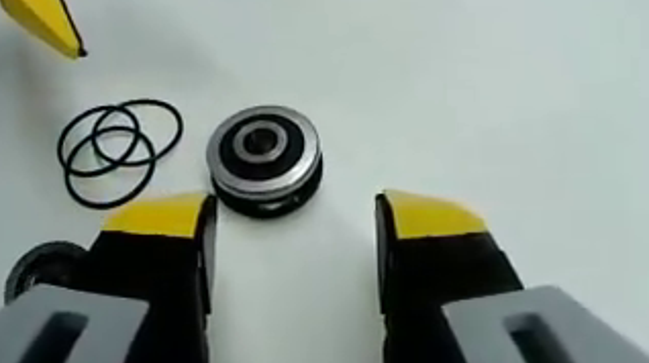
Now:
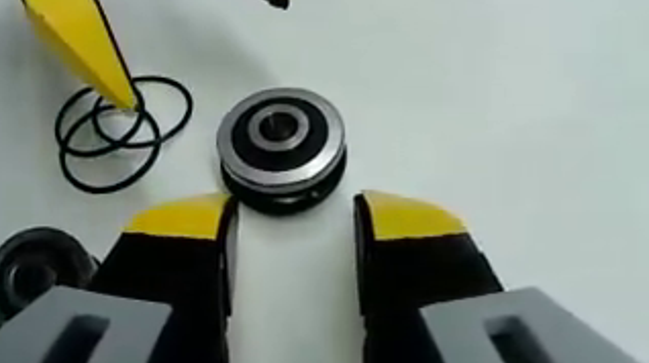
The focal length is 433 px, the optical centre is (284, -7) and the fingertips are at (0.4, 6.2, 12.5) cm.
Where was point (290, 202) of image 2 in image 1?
[273, 207]
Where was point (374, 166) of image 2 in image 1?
[349, 172]
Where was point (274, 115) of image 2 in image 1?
[256, 131]
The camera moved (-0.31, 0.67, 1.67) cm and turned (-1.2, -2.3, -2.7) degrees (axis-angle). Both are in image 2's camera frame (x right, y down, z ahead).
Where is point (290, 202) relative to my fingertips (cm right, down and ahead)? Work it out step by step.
Same point in image 1: (273, 207)
Lens distortion: too large to triangulate
Depth by eye ≈ 12.3 cm
Right of the camera ≈ 0.2 cm
Down from the camera ≈ 6.5 cm
Offset = (right, down, depth) − fingertips = (0.2, 6.5, 12.3) − (0.4, 6.2, 12.5) = (-0.2, 0.3, -0.2) cm
Would the fingertips close on that exact spot? yes
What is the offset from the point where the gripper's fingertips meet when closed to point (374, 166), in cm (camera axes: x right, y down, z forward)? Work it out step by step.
Same point in image 1: (349, 172)
Lens distortion: too large to triangulate
Depth by eye ≈ 13.8 cm
Right of the camera ≈ 3.1 cm
Down from the camera ≈ 5.9 cm
Offset = (right, down, depth) − fingertips = (3.1, 5.9, 13.8) − (0.4, 6.2, 12.5) = (2.7, -0.3, 1.3) cm
Would the fingertips close on that exact spot? maybe
